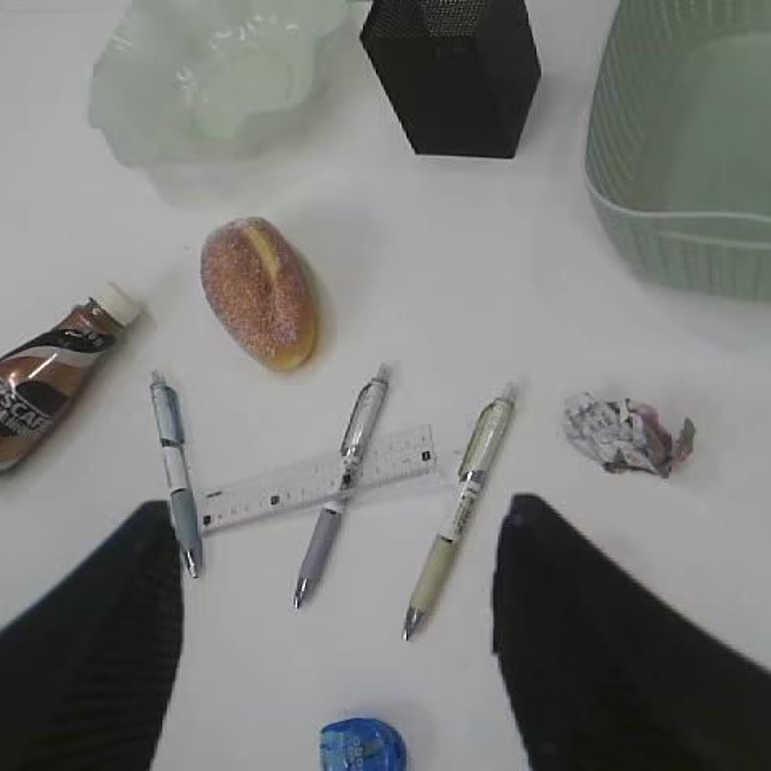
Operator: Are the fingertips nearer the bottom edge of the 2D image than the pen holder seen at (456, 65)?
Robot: yes
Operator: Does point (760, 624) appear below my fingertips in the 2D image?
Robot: yes
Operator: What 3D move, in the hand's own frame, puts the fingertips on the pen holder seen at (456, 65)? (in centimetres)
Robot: 8 cm to the right, then 4 cm up, then 38 cm forward
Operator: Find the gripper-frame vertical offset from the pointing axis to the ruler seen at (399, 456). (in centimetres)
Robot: 16 cm down
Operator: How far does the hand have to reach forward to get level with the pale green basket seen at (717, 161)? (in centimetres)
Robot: 36 cm
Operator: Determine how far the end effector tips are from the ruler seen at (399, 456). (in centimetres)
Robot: 32 cm
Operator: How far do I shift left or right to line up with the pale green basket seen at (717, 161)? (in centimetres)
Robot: 23 cm to the right
